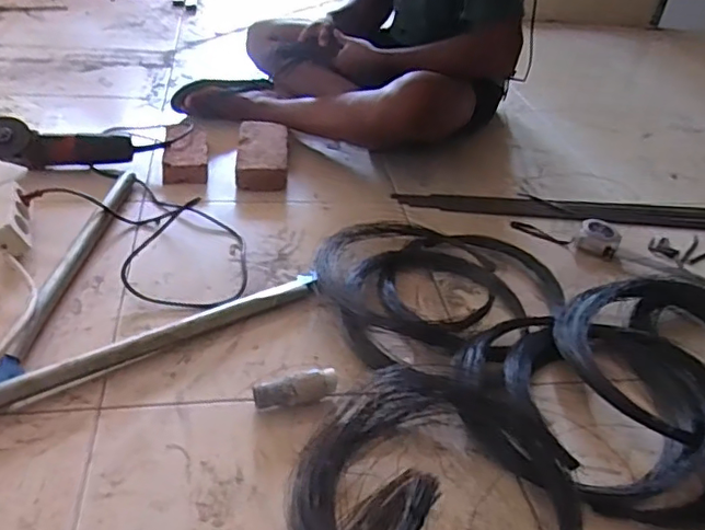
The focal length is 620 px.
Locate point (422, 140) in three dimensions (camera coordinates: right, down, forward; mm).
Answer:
(141, -253, 1257)

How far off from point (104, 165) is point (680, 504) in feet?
3.584

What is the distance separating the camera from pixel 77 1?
192.5 cm

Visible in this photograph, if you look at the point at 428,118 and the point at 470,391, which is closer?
the point at 470,391

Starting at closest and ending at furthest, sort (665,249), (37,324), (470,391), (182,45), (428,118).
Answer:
(470,391) < (37,324) < (665,249) < (428,118) < (182,45)

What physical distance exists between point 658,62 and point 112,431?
66.62 inches

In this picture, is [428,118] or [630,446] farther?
[428,118]

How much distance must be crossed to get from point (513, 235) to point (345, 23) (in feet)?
1.913

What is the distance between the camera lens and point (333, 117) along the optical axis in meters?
1.201

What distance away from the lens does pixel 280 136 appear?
1.256 m

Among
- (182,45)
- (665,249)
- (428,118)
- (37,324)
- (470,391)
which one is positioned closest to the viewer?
(470,391)

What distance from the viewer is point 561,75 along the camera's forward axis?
64.91 inches

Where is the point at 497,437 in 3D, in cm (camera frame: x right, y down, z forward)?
(17.3, 20.6, 73.8)

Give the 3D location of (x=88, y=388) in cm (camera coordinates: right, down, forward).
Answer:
(-32.9, 15.3, 76.9)

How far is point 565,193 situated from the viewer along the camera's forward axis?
121.6 cm

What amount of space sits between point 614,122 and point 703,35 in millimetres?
580

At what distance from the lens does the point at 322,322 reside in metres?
0.908

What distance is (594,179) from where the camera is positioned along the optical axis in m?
1.253

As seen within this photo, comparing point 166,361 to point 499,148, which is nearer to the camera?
point 166,361

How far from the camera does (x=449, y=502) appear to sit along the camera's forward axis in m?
0.683

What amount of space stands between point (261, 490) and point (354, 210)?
58.7 cm

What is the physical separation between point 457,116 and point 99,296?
2.439 ft

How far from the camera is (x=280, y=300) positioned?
0.929 meters
